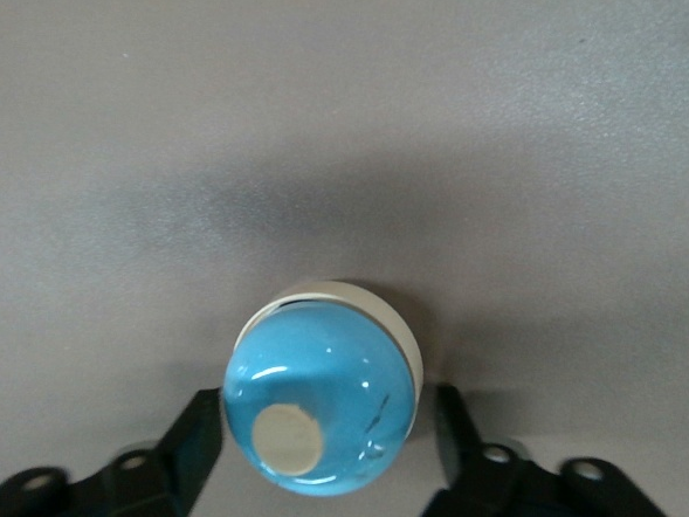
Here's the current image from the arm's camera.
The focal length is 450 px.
**Question:** Is the blue bell @ (325, 405) within a radius of 2 cm around the gripper fingertips?
**Answer:** no

